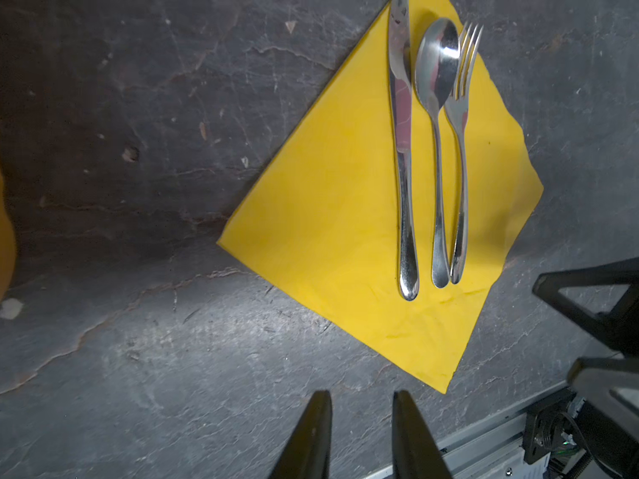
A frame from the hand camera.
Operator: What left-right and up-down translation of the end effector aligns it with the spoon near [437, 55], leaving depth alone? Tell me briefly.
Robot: 5.0 centimeters right and 10.7 centimeters up, then it's aligned.
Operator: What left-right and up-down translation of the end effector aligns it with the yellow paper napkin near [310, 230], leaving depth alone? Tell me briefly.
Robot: 2.6 centimeters left and 2.2 centimeters up, then it's aligned.
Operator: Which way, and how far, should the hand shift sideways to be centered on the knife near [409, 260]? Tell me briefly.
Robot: About 3.8 centimeters right.
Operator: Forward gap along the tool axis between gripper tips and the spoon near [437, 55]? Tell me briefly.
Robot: Roughly 13.8 centimeters ahead of the tips.
